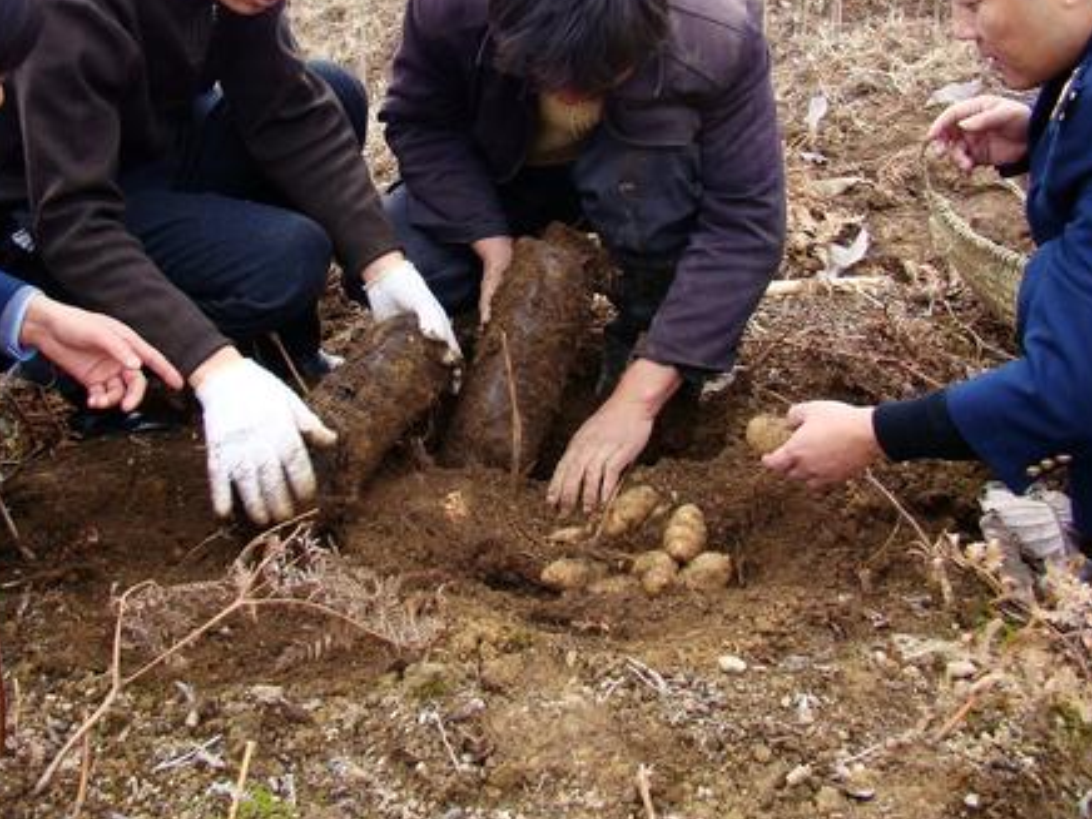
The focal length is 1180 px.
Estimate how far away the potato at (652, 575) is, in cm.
209.4
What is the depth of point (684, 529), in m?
2.166
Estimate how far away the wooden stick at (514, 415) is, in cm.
242.9
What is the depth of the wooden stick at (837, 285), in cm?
315.8
